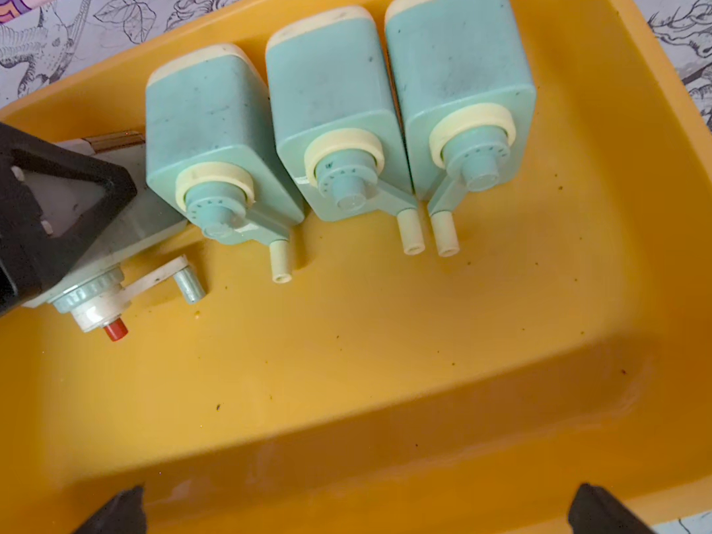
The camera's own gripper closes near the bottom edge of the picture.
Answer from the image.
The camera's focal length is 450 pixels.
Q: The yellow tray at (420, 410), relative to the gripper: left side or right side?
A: right
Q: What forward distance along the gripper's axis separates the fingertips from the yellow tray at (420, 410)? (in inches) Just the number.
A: 4.1
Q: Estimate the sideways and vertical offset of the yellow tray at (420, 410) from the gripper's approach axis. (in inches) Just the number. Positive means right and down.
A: (1.2, 2.8)
